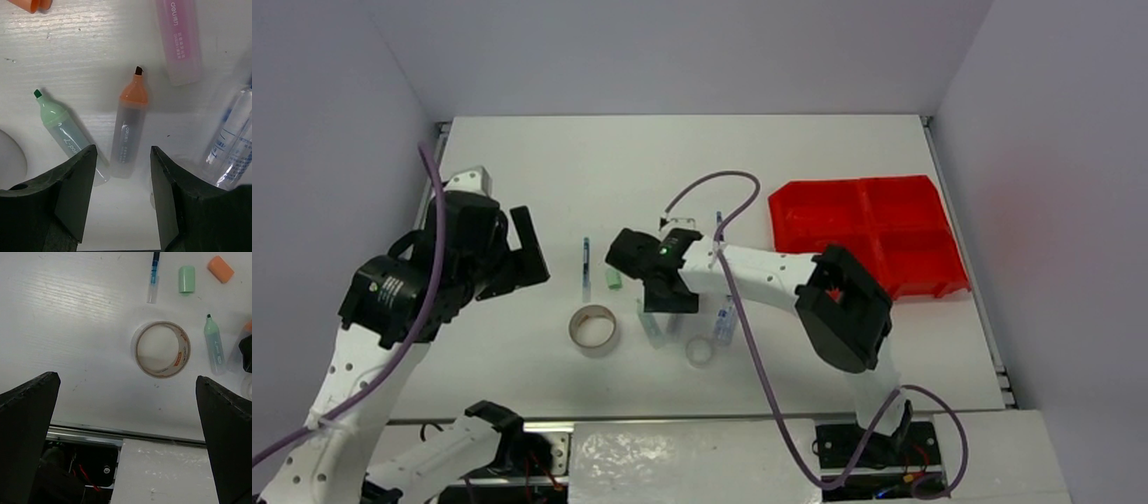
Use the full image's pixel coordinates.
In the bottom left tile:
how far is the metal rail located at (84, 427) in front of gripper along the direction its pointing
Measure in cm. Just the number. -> 8.4
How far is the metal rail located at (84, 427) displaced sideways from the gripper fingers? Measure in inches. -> 3.1 to the left
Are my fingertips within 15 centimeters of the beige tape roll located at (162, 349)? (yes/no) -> No
